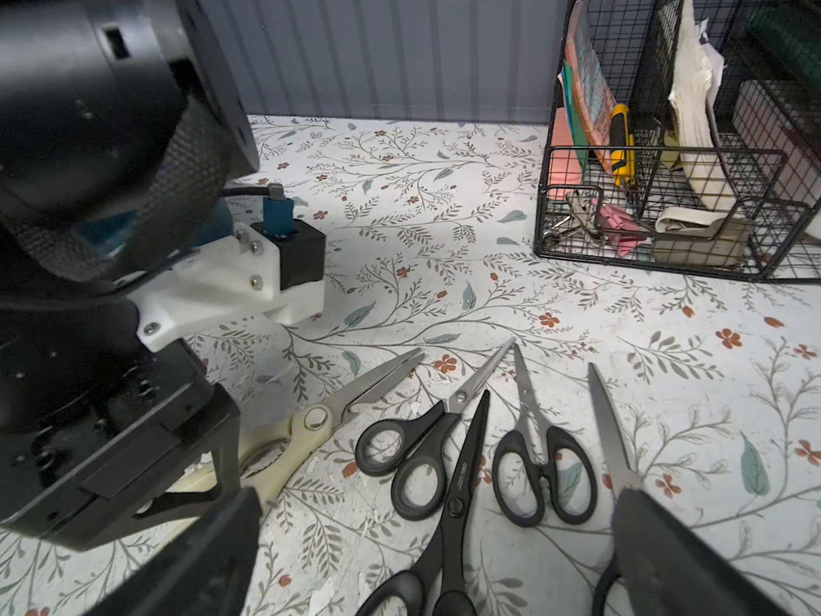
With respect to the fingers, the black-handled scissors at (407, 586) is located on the left.
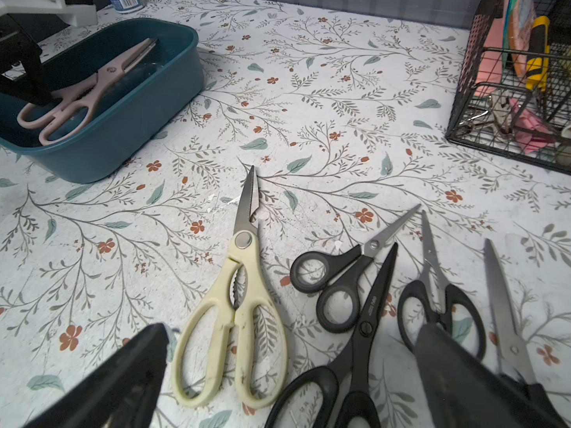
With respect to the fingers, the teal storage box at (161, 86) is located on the left.
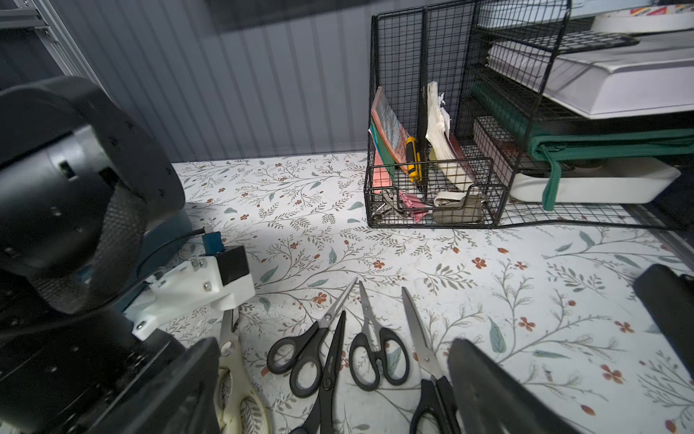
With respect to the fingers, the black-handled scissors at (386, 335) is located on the right.
